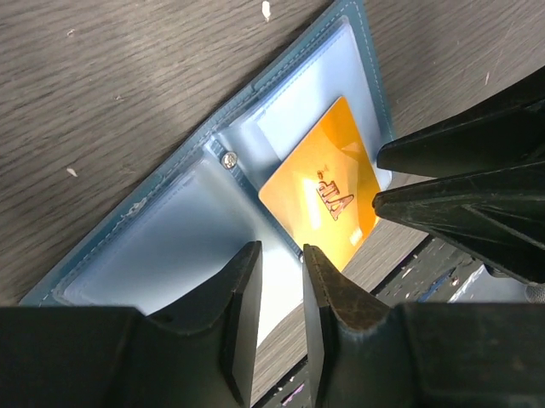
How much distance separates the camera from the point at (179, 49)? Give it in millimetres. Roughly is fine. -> Depth: 112 mm.
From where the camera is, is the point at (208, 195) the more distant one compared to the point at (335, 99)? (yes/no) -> No.
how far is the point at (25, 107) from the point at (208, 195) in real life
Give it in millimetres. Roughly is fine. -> ~57 mm
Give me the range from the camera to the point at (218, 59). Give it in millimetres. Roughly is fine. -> The point at (218, 59) sits about 121 mm away.
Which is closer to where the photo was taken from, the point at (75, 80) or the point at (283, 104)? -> The point at (75, 80), by the look of it.
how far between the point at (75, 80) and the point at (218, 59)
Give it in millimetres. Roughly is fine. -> Looks like 43 mm.
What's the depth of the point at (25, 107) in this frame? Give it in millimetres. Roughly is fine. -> Approximately 94 mm.
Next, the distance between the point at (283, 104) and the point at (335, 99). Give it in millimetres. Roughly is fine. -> That's roughly 28 mm.
